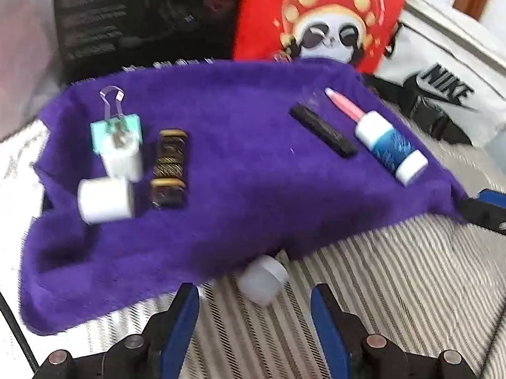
**Question:** What's nearer the camera in this picture, the thing @ (x=264, y=278) or the black-gold cylinder @ (x=170, y=166)? Return JSON.
**Answer:** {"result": "thing @ (x=264, y=278)"}

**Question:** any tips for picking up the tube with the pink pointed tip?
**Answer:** grip it gently around the thicker part of its body and avoid squeezing or pushing on the pointed tip.

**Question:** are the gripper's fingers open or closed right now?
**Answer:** they're open, with a clear gap between the two blue fingers.

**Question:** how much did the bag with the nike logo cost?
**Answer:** i can't tell what it cost from a photo.

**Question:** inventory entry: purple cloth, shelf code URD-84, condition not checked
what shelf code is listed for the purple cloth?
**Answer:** the shelf code listed is URD-84.

